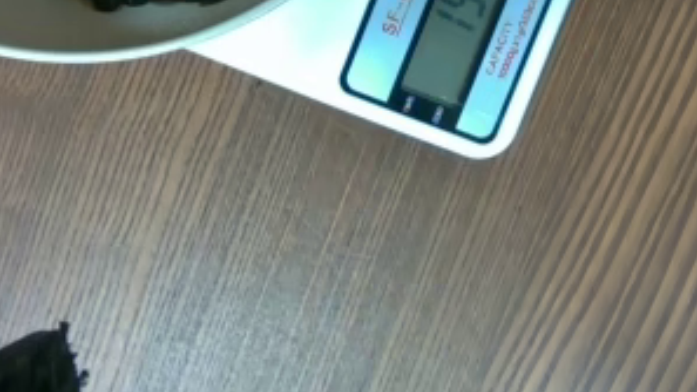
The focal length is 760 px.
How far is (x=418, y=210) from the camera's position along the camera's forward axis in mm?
277

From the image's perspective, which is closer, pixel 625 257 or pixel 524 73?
pixel 524 73

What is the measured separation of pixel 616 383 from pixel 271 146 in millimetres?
156

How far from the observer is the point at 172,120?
27.6 centimetres

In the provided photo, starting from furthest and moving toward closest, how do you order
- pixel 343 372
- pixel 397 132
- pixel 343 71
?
pixel 343 372
pixel 397 132
pixel 343 71

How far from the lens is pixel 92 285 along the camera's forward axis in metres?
0.292

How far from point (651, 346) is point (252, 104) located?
0.172 metres

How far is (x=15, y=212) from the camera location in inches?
11.33

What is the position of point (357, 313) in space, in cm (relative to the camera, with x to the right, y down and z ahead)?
(0.5, 4.2, 28.7)

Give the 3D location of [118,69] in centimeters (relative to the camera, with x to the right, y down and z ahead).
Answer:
(-7.9, -4.5, 27.4)

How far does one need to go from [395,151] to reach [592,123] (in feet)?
0.235

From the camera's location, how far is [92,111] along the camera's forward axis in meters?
0.278

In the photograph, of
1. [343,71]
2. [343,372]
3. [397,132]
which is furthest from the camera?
[343,372]

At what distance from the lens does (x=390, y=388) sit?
293 millimetres

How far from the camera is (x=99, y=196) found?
0.932ft

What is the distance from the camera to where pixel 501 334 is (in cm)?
28.5

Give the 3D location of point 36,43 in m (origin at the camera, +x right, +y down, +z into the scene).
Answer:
(-0.069, -0.035, 0.177)

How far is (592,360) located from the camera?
28.5 centimetres

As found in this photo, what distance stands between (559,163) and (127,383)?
6.95 inches

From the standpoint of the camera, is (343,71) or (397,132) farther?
(397,132)

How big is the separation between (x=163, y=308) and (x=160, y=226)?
0.099ft

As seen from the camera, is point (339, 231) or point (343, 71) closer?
point (343, 71)

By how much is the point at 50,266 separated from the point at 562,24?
0.661ft
